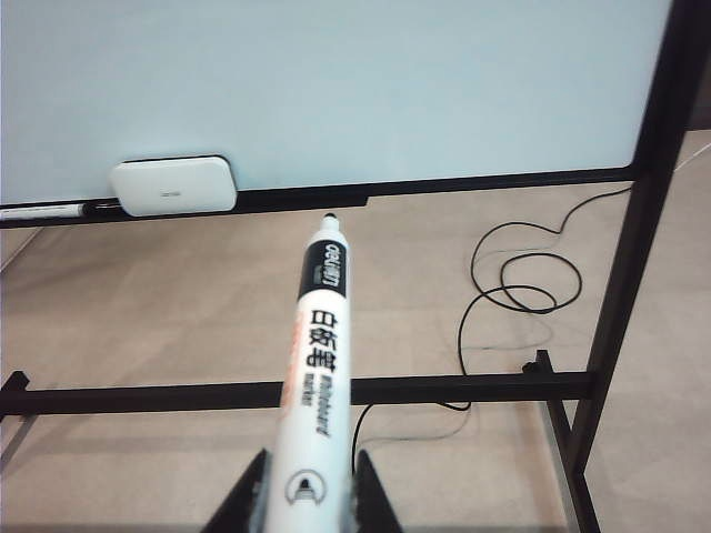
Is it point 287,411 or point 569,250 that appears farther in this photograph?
point 569,250

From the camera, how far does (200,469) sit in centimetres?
106.9

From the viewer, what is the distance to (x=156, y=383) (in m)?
1.279

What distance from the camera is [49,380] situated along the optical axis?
1.332 metres

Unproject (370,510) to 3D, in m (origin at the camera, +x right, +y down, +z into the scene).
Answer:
(0.001, 0.039, 0.081)

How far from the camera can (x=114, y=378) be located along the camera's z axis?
1.311m

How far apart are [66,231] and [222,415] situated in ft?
4.037

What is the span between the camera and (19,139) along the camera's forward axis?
1.795ft

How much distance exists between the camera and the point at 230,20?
0.460 meters

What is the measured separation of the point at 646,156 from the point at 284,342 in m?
1.011

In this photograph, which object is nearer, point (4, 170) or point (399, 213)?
point (4, 170)

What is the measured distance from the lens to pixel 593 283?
137.3 cm

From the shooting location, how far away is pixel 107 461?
111.2 cm

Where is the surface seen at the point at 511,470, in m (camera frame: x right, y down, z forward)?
(0.291, 0.399, 0.986)

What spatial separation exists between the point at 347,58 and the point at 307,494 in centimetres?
45.3

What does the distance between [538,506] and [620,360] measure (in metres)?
0.424

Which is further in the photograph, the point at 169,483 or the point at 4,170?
the point at 169,483

